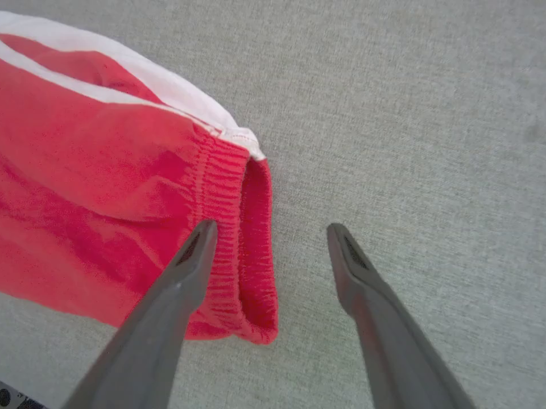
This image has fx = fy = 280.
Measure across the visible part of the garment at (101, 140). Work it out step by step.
Physical size: about 16.0 cm
Edges: (55, 308), (127, 48)
Size in the image = sqrt((127 - 55)^2 + (308 - 48)^2) = 270 px
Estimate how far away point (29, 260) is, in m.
0.17
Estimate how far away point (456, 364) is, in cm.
12.5
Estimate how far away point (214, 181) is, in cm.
11.1
